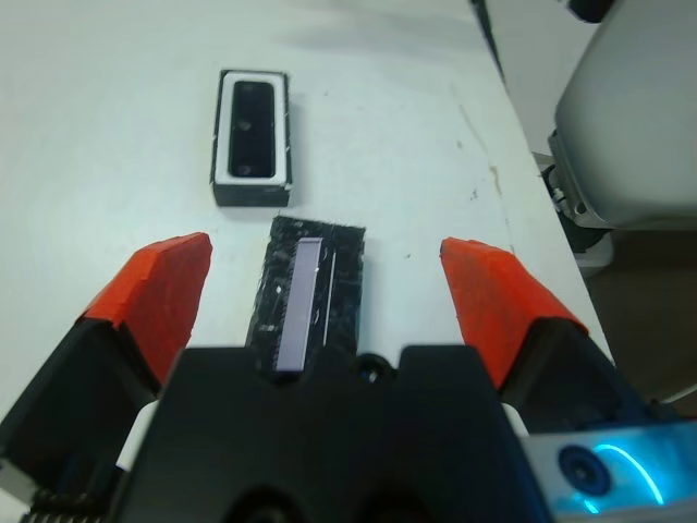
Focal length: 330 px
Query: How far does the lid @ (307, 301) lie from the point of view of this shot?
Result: It's 16.3 centimetres away.
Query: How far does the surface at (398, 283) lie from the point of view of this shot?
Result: It's 20.3 centimetres away.
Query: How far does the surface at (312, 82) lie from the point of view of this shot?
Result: It's 27.4 centimetres away.
